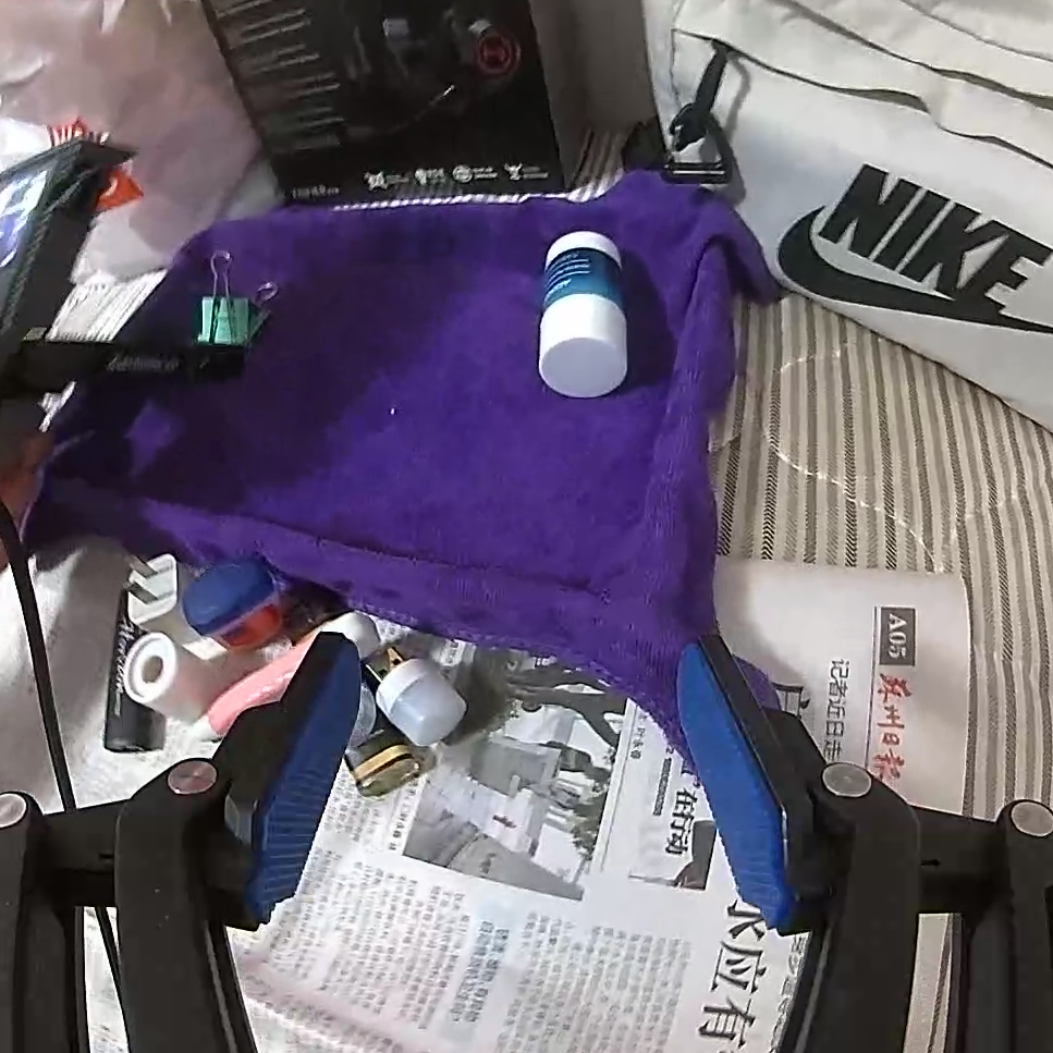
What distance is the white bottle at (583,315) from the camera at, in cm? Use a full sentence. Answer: The camera sees the white bottle at (583,315) at a depth of 26.2 centimeters.
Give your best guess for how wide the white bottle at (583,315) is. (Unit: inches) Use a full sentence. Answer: In reality, the white bottle at (583,315) is 1.4 inches wide.
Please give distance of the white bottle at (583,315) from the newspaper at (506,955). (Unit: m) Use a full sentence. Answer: The real-world distance between the white bottle at (583,315) and the newspaper at (506,955) is approximately 0.233 meters.
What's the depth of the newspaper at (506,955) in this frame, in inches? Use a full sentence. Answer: The z-distance from the camera to the newspaper at (506,955) is 6.5 inches.
